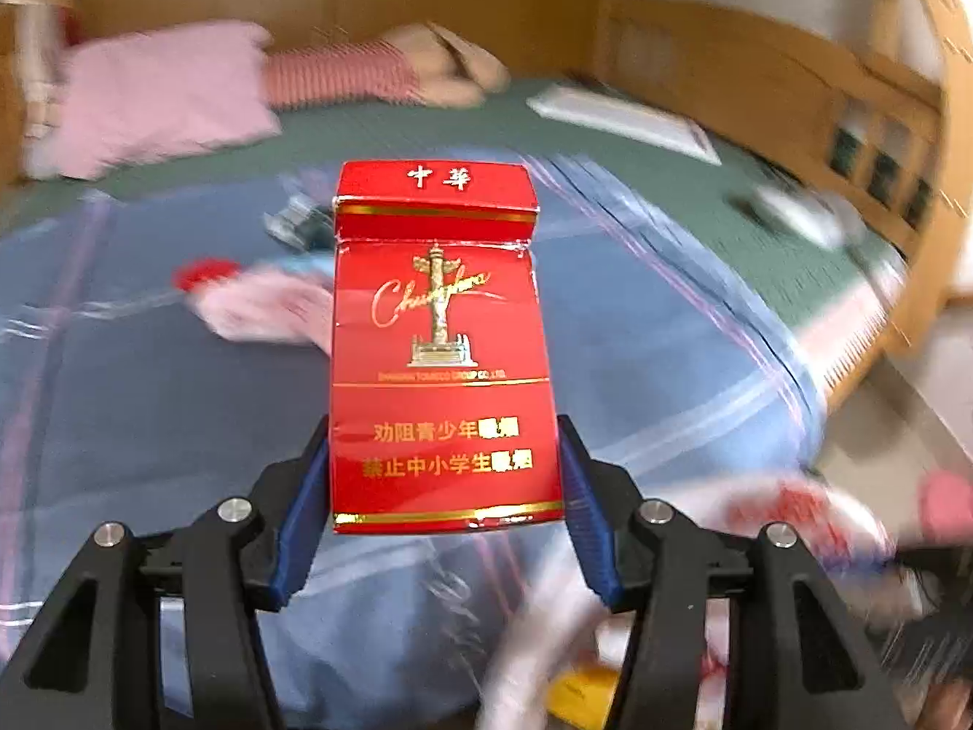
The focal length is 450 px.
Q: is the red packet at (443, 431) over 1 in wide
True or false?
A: True.
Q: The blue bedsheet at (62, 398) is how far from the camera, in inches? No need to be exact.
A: 11 in.
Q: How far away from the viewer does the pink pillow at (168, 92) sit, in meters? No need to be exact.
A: 0.71 m.
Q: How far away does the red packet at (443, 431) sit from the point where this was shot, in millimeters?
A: 104 mm.
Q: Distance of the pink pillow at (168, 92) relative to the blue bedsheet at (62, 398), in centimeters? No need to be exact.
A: 72 cm.
